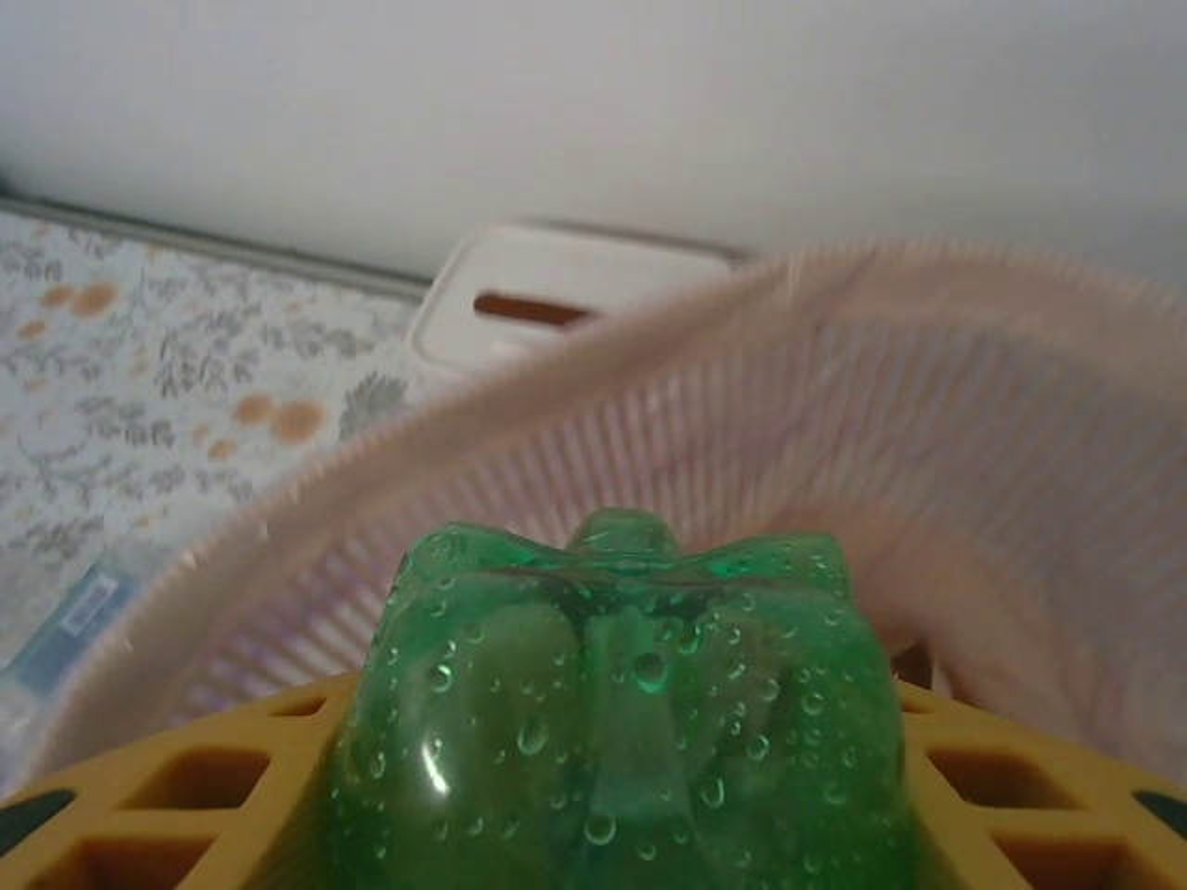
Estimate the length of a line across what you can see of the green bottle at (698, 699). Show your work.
True size ≈ 5.0 cm
Edges: (355, 699), (896, 699)
Apparent size = 896 − 355 = 541 px
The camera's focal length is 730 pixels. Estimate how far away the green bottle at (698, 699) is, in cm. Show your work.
Distance = focal length × true size ÷ apparent size = 730 × 5.0 ÷ 541 = 6.7 cm
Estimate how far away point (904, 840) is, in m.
0.06
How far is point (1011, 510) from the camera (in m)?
0.18
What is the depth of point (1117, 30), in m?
0.30
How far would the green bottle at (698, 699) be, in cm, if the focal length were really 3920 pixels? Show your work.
Distance = focal length × true size ÷ apparent size = 3920 × 5.0 ÷ 541 = 36.2 cm
